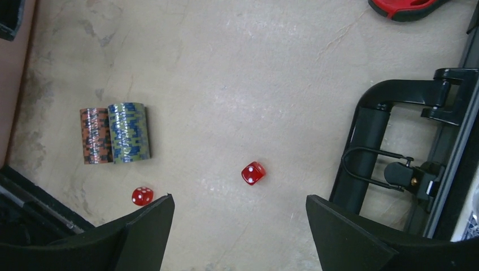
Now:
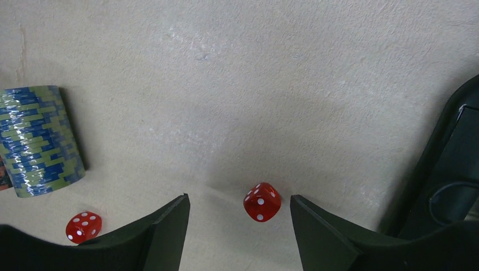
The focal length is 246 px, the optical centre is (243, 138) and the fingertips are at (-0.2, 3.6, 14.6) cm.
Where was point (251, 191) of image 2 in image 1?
[246, 166]
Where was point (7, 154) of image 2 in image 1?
[115, 137]
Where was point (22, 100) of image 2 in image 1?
[128, 108]
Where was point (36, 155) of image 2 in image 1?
[129, 139]
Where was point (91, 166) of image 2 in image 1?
[153, 154]
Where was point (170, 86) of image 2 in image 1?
[205, 104]
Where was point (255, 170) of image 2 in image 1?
[250, 154]
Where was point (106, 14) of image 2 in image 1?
[175, 67]
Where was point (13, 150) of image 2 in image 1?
[119, 135]
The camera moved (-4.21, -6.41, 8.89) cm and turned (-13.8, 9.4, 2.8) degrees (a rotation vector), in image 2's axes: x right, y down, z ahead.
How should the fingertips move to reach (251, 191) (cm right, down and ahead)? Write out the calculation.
Match in image 1: (246, 166)
Lens distortion: small
Corrected for the turn = (246, 166) rotated by (13.8, -9.4, -2.8) degrees = (205, 107)
Parallax in y = 107 − 191 = -84 px
Pixels from centre = 107 − 138 = -31 px
Depth = (focal length × move down − pixels from centre × move ahead) / parallax = (246 × (-6.41) − (-31) × 8.89) / (-84) = (-1576.86 − (-275.59)) / (-84) = -1301.27 / (-84) = 15.5 cm
Right of the camera = (x − centre x) × depth / focal length = (251 − 243) × 15.5 / 246 = 0.5 cm
Down from the camera = (y − centre y) × depth / focal length = (191 − 138) × 15.5 / 246 = 3.3 cm
Offset = (right, down, depth) − fingertips = (0.5, 3.3, 15.5) − (-0.2, 3.6, 14.6) = (0.7, -0.3, 0.9) cm
If I closed now, would that point be between the fingertips? maybe
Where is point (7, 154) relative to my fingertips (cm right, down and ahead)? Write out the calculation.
Match in image 1: (115, 137)
Lens distortion: small
Corrected for the turn = (115, 137) rotated by (13.8, -9.4, -2.8) degrees = (52, 81)
Parallax in y = 81 − 154 = -73 px
Pixels from centre = 81 − 138 = -57 px
Depth = (focal length × move down − pixels from centre × move ahead) / parallax = (246 × (-6.41) − (-57) × 8.89) / (-73) = (-1576.86 − (-506.73)) / (-73) = -1070.13 / (-73) = 14.7 cm
Right of the camera ≈ -14.3 cm
Down from the camera ≈ 1.0 cm
Offset = (right, down, depth) − fingertips = (-14.3, 1.0, 14.7) − (-0.2, 3.6, 14.6) = (-14.1, -2.6, 0.1) cm
If I closed now, would that point be between the fingertips? no
